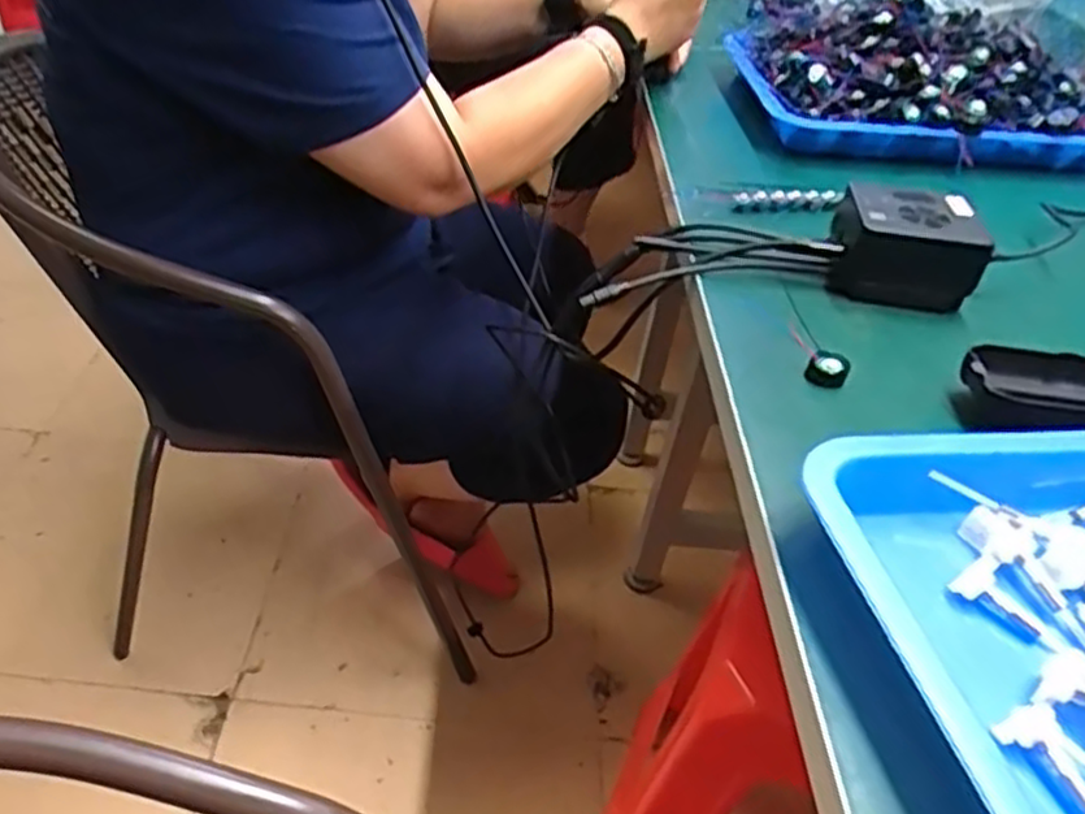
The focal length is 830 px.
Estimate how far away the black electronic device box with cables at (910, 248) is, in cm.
53.9
